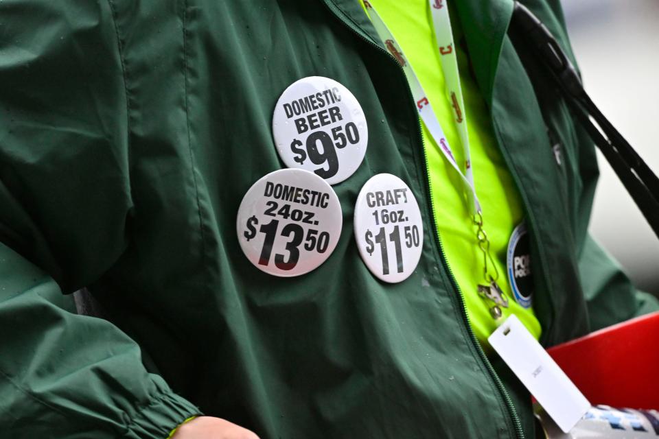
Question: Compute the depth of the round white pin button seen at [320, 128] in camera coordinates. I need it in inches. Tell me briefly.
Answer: Roughly 30.7 inches from the viewpoint.

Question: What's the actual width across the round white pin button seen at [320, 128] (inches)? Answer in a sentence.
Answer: I'd put it at 2.8 inches.

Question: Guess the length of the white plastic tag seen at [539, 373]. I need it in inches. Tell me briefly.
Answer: Around 3.5 inches long.

